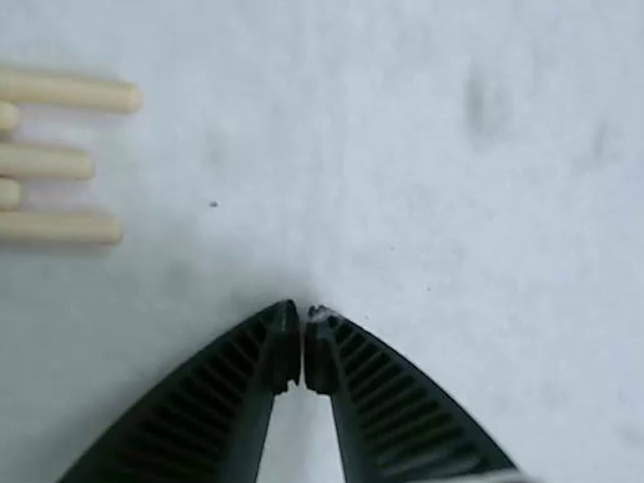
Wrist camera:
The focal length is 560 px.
[request] Work out how far the loose chopsticks at column 20, row 154 is from the camera's viewpoint.
[reply] about 12.1cm
[request] Which is closest to the camera between the surface at column 66, row 332 and the surface at column 572, row 265?
[reply] the surface at column 66, row 332
[request] Along the viewing direction, how far away is the surface at column 441, row 185?
[reply] about 16.0cm
[request] how far the surface at column 437, row 217 from the loose chopsticks at column 20, row 154
[reply] about 10.4cm
